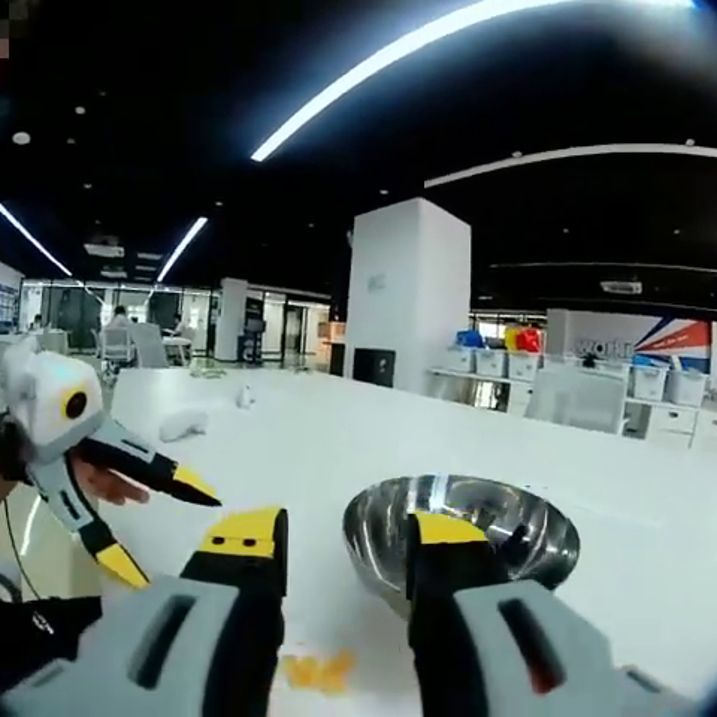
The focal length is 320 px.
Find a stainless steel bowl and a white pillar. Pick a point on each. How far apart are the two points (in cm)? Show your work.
Stainless steel bowl: pixel (496, 507), depth ~ 26.6 cm
White pillar: pixel (410, 280), depth ~ 296.2 cm
Offset in the image plane ~ 104.5 cm
Depth offset = 296.2 - 26.6 = 269.6 cm
Straight-line distance = sqrt(offset in the image plane**2 + depth offset**2) = sqrt(104.5**2 + 269.6**2) = 289.1 cm
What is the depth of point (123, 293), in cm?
512.6
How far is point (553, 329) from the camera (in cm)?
677.0
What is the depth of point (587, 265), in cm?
377.4
